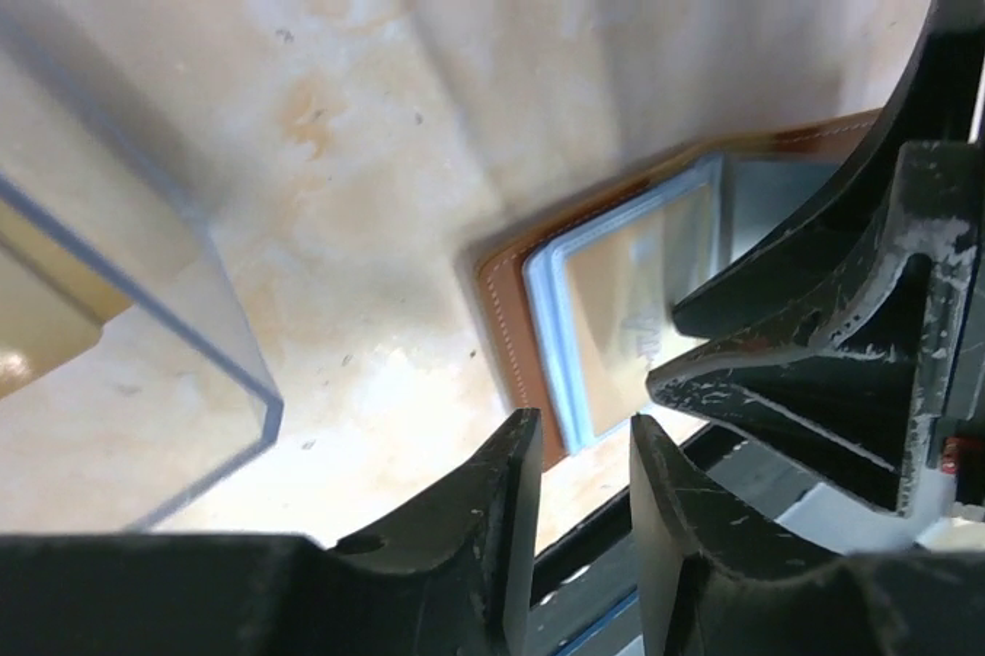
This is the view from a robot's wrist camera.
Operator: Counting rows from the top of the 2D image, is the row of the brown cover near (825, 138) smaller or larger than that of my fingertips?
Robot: smaller
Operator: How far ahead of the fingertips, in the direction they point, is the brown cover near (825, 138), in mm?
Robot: 87
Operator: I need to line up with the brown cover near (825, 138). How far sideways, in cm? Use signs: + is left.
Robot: -7
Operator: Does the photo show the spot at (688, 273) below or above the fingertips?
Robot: above
